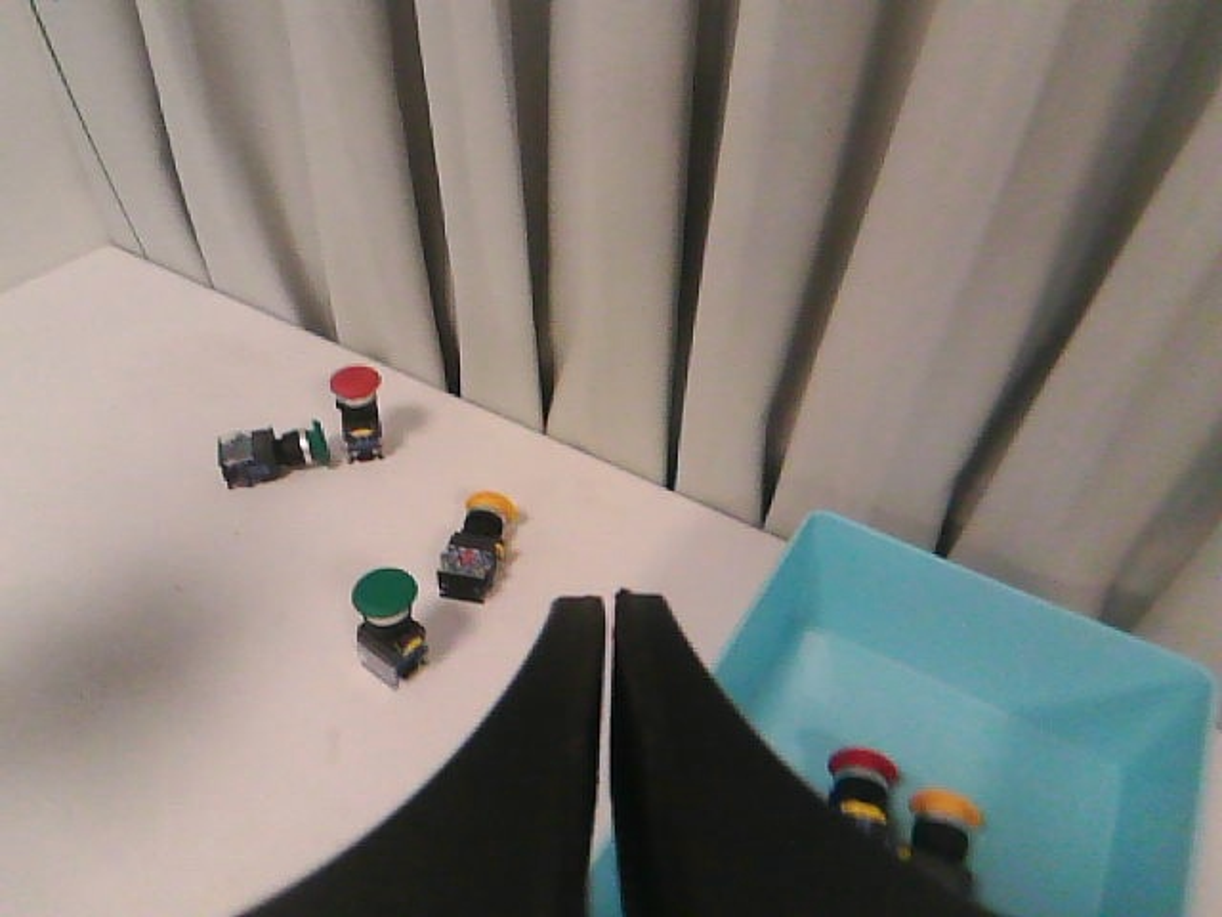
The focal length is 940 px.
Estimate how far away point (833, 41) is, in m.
0.476
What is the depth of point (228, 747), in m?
0.571
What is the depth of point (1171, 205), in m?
0.431
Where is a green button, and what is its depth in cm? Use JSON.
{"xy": [384, 593], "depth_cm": 57.2}
